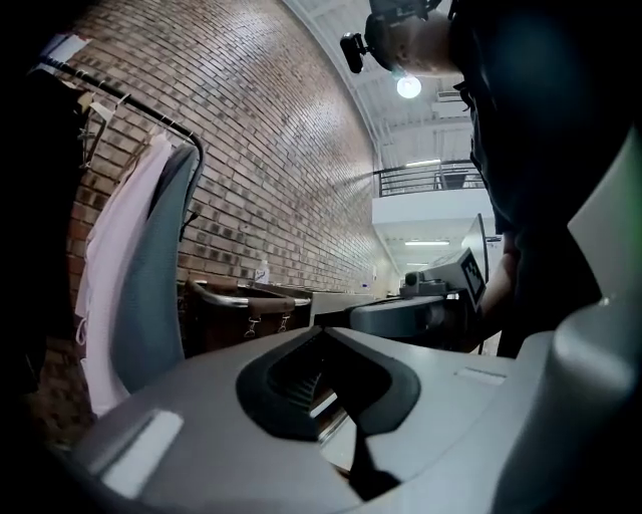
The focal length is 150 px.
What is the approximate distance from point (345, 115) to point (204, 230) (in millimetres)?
2964

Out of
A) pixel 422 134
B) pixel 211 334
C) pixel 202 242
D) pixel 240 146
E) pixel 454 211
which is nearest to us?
pixel 211 334

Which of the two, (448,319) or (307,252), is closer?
(448,319)

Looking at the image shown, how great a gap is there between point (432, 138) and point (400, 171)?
1904 millimetres

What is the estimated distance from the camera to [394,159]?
3952 millimetres

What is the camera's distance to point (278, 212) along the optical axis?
3.206 feet

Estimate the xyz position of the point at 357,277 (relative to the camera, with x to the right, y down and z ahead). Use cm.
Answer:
(58.5, 35.5, 234.5)

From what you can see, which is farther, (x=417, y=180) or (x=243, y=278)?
(x=417, y=180)

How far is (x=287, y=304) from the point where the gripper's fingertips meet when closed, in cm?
33.9

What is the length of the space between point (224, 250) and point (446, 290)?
822mm

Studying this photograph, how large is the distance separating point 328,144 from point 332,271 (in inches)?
58.83

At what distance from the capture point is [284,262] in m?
1.030

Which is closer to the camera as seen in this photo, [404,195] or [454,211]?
[454,211]

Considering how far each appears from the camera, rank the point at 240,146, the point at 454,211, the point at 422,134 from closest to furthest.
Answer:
the point at 240,146 → the point at 454,211 → the point at 422,134

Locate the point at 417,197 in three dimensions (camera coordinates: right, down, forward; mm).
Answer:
(1968, -1174, 2663)

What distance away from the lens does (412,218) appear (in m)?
2.661

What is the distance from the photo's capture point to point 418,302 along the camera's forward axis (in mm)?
131

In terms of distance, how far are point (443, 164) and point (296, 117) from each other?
3453 millimetres

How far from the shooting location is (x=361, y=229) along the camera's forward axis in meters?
2.495

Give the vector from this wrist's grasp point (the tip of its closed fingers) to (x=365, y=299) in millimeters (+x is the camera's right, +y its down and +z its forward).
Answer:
(271, 223, 789)

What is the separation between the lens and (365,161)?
2.872 metres

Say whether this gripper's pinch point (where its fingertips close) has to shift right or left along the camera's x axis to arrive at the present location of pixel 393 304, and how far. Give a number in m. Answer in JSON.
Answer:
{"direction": "right", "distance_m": 0.061}

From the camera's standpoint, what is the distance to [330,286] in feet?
5.203

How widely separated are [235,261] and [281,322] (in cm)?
48.3

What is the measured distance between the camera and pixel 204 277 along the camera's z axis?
23.22 inches

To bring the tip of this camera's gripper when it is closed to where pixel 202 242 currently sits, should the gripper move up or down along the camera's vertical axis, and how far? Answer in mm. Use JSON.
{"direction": "up", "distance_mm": 111}

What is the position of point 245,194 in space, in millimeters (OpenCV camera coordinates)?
(-419, -340, 764)
